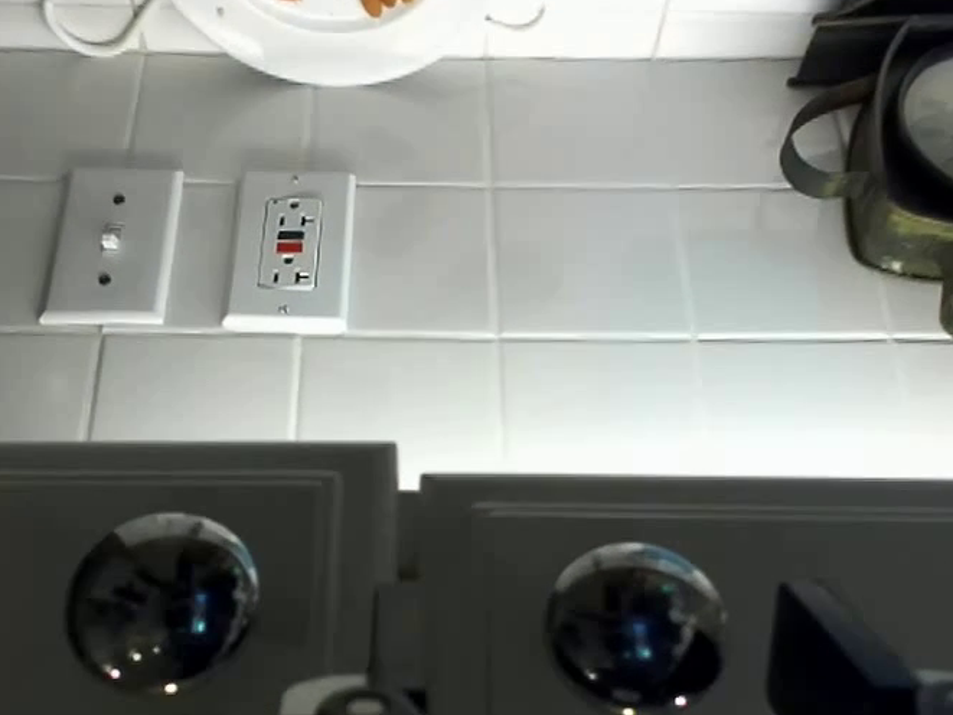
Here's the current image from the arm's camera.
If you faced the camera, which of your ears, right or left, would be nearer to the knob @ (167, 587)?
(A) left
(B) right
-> B
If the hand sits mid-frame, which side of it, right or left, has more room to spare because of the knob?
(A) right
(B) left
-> A
